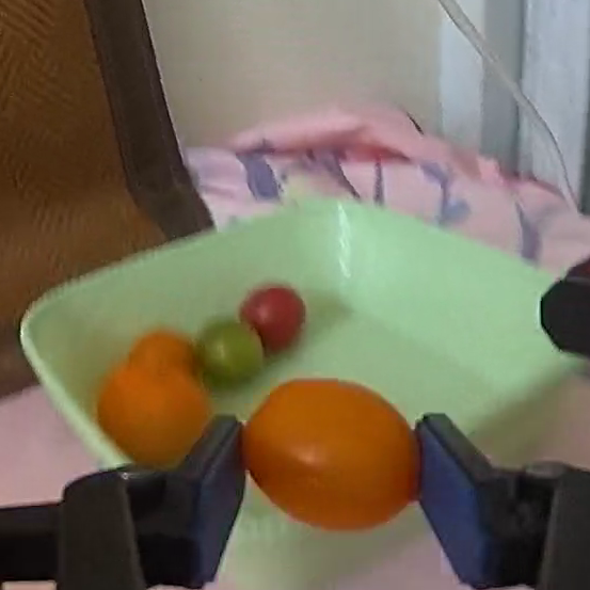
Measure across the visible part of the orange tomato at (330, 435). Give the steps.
Physical span ≈ 2.8 cm
Endpoints: (330, 380), (330, 529)
Span in the image = 529 − 380 = 149 px
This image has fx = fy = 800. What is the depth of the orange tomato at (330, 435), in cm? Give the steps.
Depth = focal length × physical span / span in the image = 800 × 2.8 / 149 = 15.0 cm
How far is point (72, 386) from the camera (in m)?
0.280
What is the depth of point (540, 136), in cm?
57.6
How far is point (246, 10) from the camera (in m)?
0.488
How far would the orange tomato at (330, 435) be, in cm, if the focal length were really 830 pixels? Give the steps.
Depth = focal length × physical span / span in the image = 830 × 2.8 / 149 = 15.6 cm
